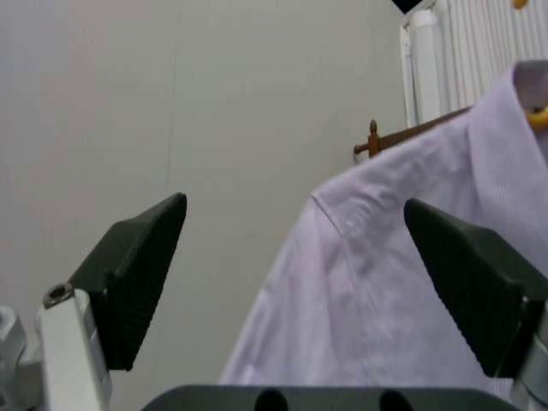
Depth of the spot at pixel <57, 45> from the viewer?
Options: 24.7cm | 11.4cm | 53.5cm
53.5cm
what is distance of the spot at pixel <145, 92> to the camera
Options: 31.6cm | 62.8cm
62.8cm
Tell me the distance from the camera to the spot at pixel <364, 120>.
Options: 62.9cm | 115.2cm | 34.4cm | 18.8cm
115.2cm
Camera-to-spot at pixel <125, 21> range?
Options: 61.9cm | 38.3cm
61.9cm
What is the distance between the camera and the spot at pixel <333, 147>?
Options: 241.6cm | 101.1cm | 156.3cm
101.1cm
Who is nearer to the camera, the spot at pixel <345, 200> or the spot at pixel <54, 80>?
Options: the spot at pixel <345, 200> | the spot at pixel <54, 80>
the spot at pixel <345, 200>
